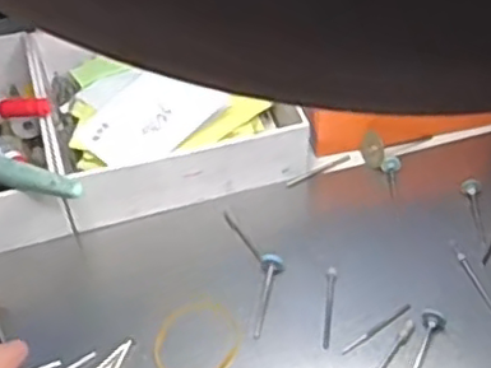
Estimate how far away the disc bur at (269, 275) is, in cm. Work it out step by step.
Opposite edges: (268, 253), (260, 337)
Physical size ≈ 4.1 cm
Apparent size = sqrt((268 - 260)^2 + (337 - 253)^2) = 84 px
Focal length ≈ 780 px
Depth = focal length * physical size / apparent size = 780 * 4.1 / 84 = 38.1 cm
